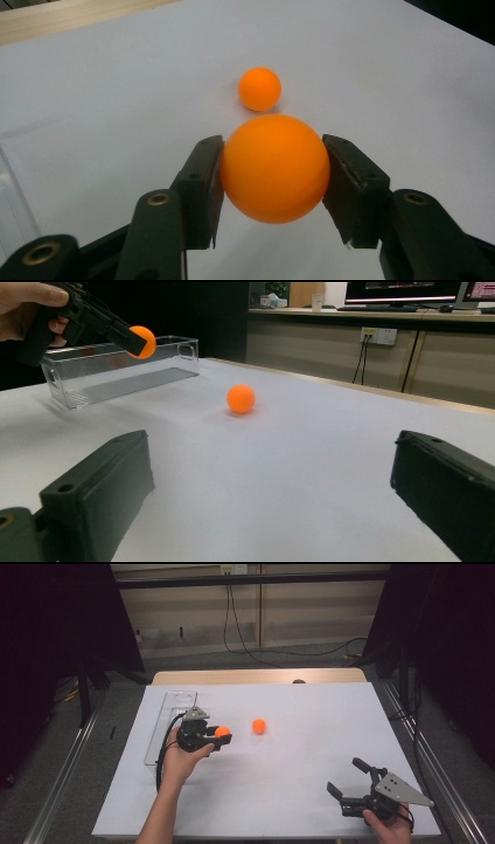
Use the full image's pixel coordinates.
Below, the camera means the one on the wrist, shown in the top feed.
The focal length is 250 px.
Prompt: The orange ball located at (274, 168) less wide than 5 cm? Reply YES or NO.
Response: YES.

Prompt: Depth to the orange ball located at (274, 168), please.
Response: Roughly 7 cm.

